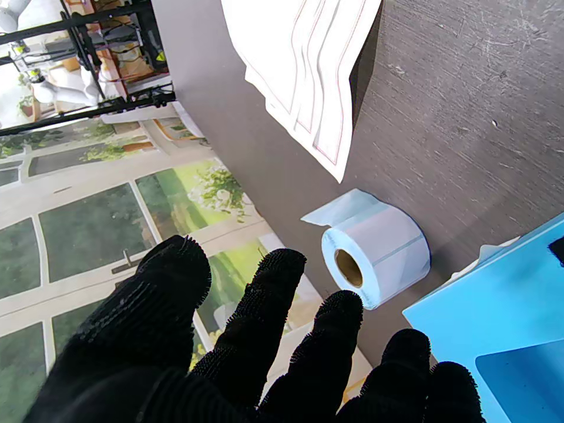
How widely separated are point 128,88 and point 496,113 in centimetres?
282.9

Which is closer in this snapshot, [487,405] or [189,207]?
[487,405]

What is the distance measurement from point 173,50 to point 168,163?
0.27 meters

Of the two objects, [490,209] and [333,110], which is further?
[333,110]

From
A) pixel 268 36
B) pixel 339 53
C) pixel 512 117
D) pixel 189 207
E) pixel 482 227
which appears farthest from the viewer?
pixel 189 207

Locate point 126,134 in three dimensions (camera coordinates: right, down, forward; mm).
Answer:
(-425, -210, 877)

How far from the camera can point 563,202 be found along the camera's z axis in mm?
183

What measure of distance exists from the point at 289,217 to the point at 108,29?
2.21 meters

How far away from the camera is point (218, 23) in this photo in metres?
0.49

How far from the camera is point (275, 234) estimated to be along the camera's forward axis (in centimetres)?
65.5

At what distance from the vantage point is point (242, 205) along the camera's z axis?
0.70m

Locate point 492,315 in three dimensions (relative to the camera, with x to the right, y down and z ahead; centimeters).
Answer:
(12.0, 5.9, 18.3)

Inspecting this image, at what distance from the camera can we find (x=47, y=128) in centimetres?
89.5

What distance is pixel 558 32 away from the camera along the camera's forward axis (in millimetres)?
157

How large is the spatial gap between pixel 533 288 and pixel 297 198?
357 millimetres

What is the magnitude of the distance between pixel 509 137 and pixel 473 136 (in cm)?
2.3

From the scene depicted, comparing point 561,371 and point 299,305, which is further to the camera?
point 299,305

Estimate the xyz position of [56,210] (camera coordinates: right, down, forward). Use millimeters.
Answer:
(-481, -3, 673)

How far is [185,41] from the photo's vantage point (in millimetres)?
675

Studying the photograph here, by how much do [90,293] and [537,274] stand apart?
0.60 m

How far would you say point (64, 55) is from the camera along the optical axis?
2084 millimetres

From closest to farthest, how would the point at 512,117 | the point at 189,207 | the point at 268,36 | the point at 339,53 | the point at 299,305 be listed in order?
1. the point at 512,117
2. the point at 339,53
3. the point at 268,36
4. the point at 299,305
5. the point at 189,207

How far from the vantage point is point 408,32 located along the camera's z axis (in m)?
0.23
